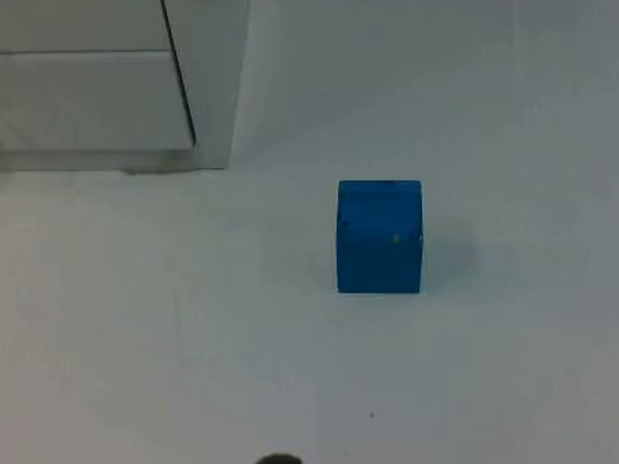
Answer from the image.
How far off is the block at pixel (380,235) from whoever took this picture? 472mm.
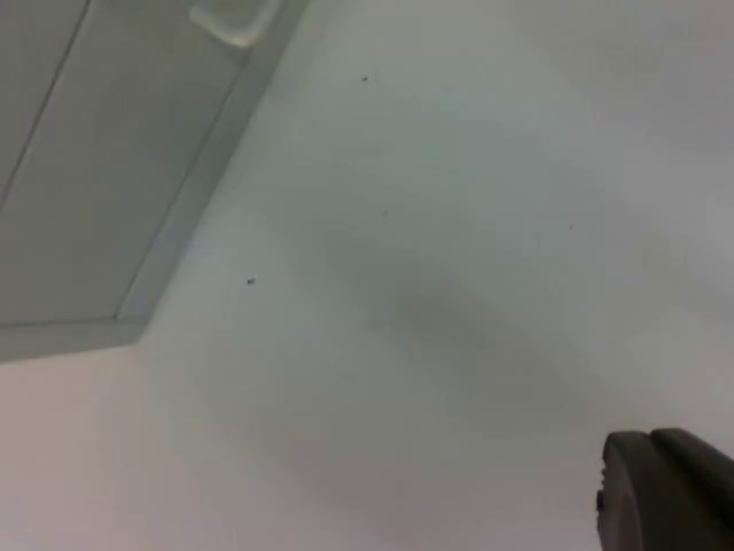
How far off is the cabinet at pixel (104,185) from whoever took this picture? 250mm.
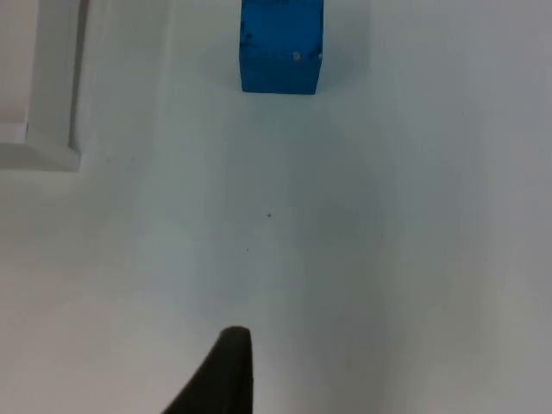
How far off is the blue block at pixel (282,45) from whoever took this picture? 314mm.
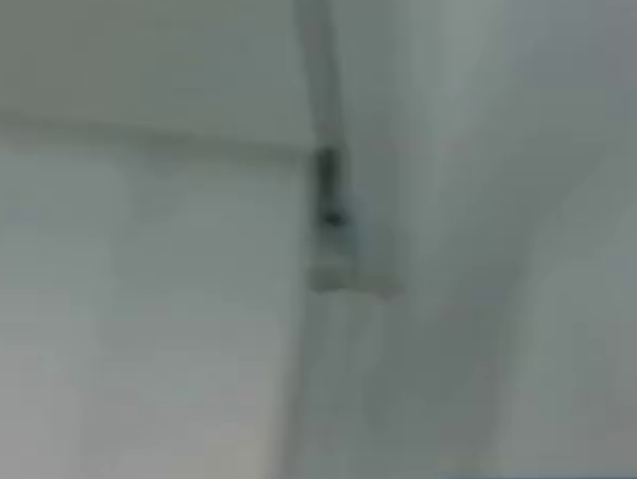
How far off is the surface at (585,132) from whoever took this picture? 418mm.
